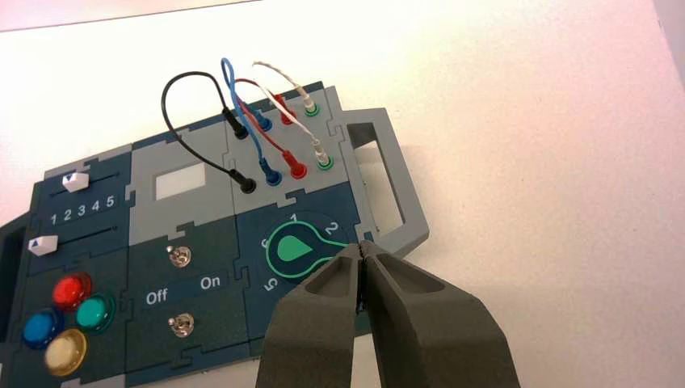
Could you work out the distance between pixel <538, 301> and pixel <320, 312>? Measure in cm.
28.8 centimeters
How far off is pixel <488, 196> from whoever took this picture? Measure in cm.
33.9 centimeters
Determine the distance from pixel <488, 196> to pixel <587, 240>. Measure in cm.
9.1 centimeters
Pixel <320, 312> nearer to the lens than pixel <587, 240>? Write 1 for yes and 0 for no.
1
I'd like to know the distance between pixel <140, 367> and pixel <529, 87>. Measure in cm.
44.9 centimeters
